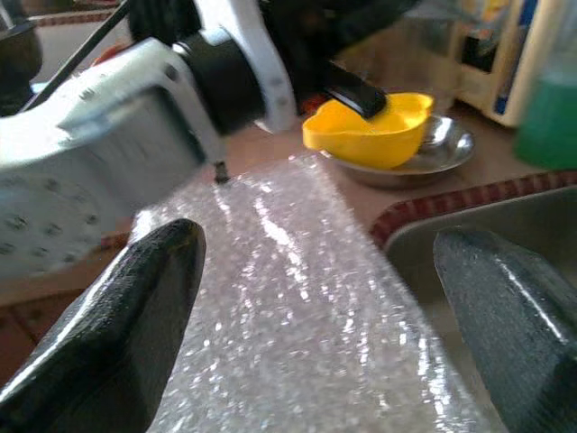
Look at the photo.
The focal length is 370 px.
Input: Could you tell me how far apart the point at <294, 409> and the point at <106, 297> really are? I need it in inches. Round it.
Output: Estimated: 5 in.
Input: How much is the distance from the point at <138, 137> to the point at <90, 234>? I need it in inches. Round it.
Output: They're about 2 in apart.
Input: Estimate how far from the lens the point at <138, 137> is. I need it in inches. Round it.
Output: The point at <138, 137> sits about 5 in away.
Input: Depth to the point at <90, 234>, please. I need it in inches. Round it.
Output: Depth: 6 in.
